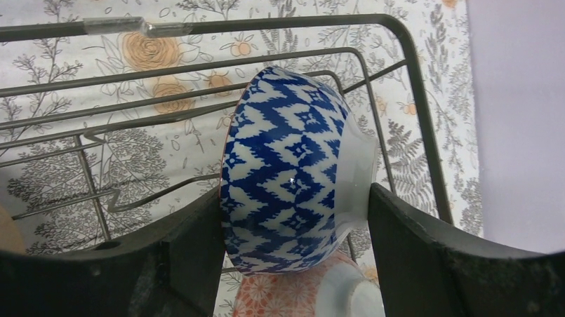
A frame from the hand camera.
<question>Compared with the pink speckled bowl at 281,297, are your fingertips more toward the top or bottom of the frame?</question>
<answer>top</answer>
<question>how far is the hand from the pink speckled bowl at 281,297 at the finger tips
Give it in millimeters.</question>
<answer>66 millimeters</answer>
